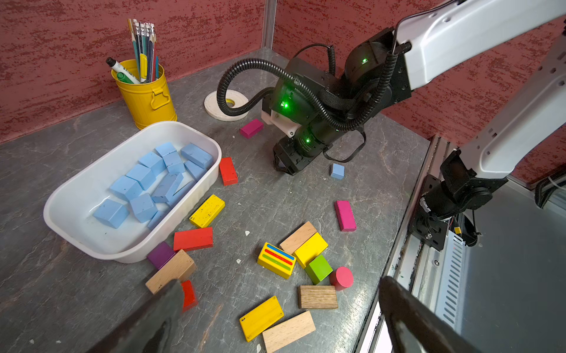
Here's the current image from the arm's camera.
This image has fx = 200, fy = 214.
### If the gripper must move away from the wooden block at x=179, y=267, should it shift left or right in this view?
right

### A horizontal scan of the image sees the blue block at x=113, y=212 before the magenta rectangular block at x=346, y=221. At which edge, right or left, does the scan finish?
right

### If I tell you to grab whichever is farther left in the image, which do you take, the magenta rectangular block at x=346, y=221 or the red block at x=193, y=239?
the red block

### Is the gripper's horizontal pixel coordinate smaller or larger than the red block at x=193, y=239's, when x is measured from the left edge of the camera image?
larger

